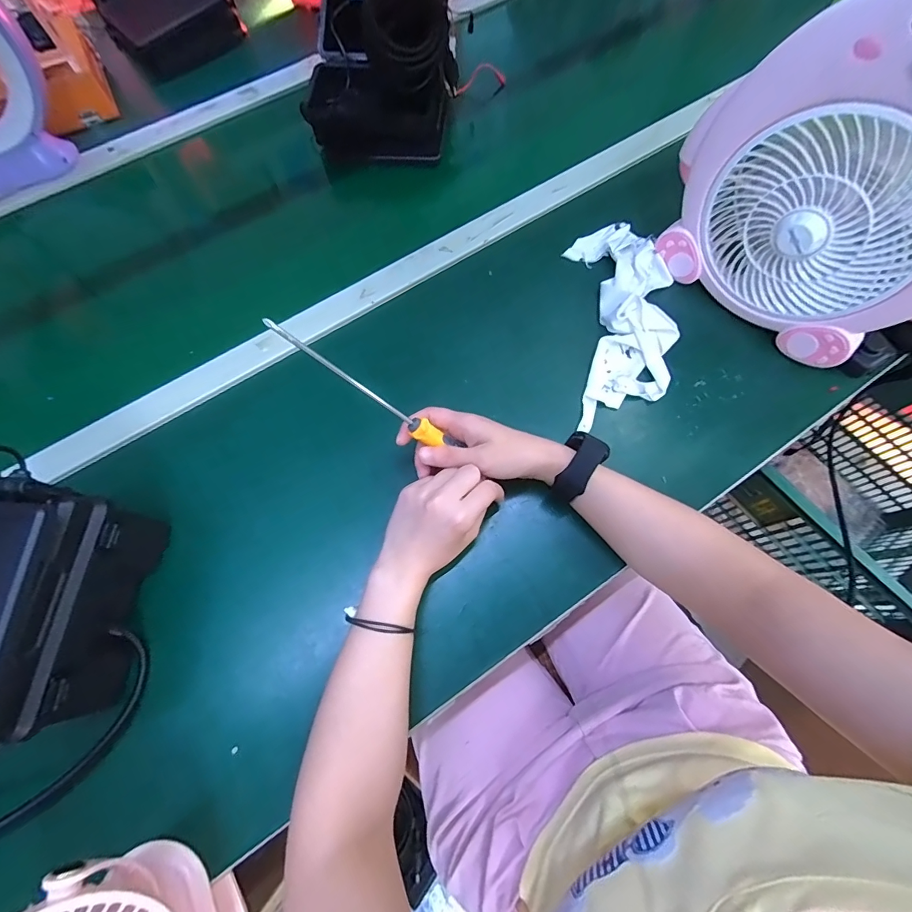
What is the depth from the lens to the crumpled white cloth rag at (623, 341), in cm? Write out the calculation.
Opposite edges: (604, 227), (620, 407)
True span parallel to the image plane ≈ 20.8 cm
Apparent span = √((620 − 604)² + (407 − 227)²) = 181 px
Focal length ≈ 430 px
Distance from the camera = focal length × true span ÷ apparent span = 430 × 20.8 ÷ 181 = 49.4 cm
